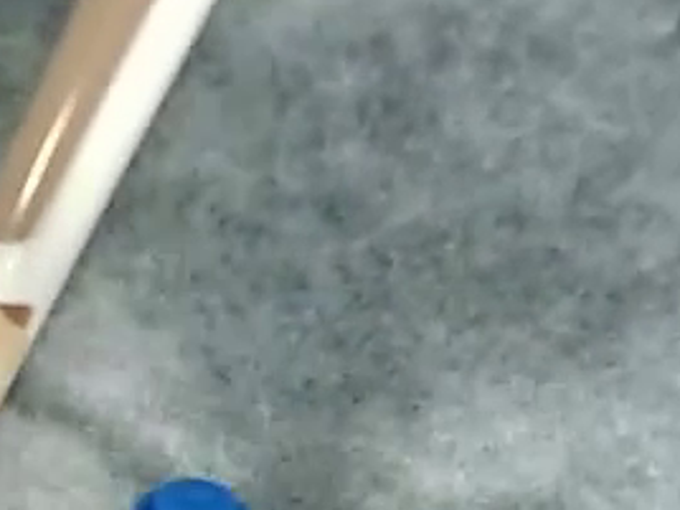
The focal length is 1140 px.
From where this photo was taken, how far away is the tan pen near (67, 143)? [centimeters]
The tan pen near (67, 143) sits about 11.0 cm away.
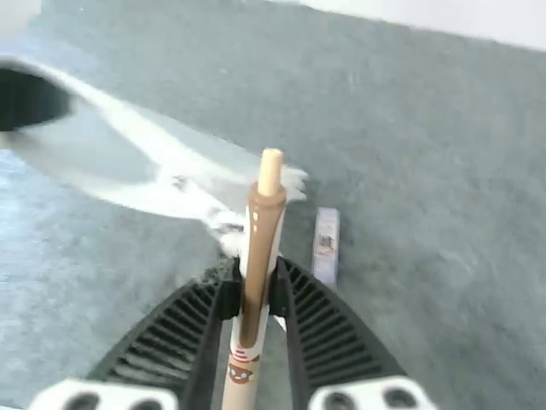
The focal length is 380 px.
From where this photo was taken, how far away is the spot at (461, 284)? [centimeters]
The spot at (461, 284) sits about 30.1 cm away.
